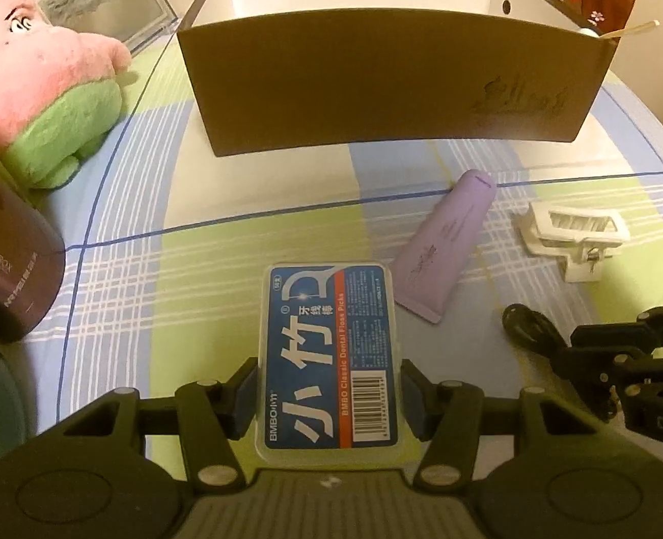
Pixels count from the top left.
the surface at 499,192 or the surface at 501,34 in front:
the surface at 501,34
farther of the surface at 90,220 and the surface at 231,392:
the surface at 90,220
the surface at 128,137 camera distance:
32.2 cm
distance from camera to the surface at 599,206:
26.7 cm
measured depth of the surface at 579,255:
22.2 cm
